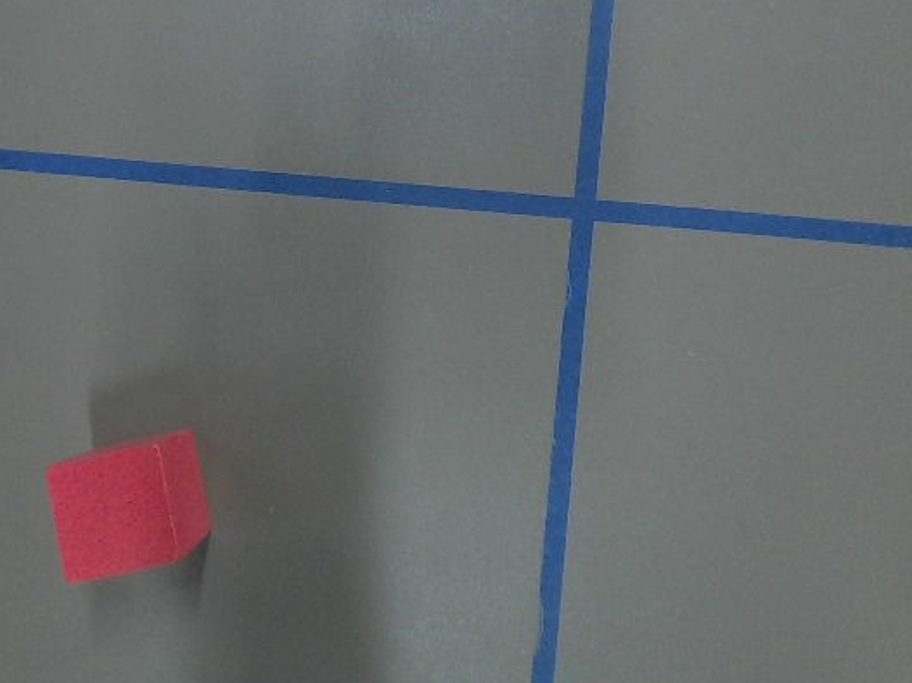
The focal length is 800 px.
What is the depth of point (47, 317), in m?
0.393
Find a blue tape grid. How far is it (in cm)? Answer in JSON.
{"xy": [584, 208], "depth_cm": 37.8}
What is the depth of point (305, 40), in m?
0.391
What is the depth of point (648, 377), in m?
0.373
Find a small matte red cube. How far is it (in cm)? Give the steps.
Position in the image: (128, 502)
Opposite edges: (56, 521), (205, 492)
Size in the image = sqrt((205 - 56)^2 + (521 - 492)^2) = 152 px
Actual size ≈ 6.7 cm
Distance = focal length * actual size / size in the image = 800 * 6.7 / 152 = 35.3 cm
